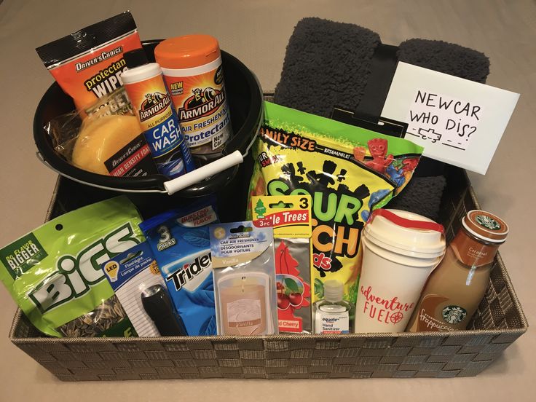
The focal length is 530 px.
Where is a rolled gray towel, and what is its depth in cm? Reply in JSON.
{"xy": [348, 74], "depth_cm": 67.3}
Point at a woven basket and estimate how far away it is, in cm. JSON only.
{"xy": [290, 349], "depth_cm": 57.4}
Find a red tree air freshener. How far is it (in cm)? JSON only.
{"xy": [290, 256], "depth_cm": 65.9}
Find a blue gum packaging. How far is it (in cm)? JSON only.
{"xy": [186, 261], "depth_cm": 64.1}
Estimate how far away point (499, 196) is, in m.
0.805
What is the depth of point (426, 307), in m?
0.609
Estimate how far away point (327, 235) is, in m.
0.674
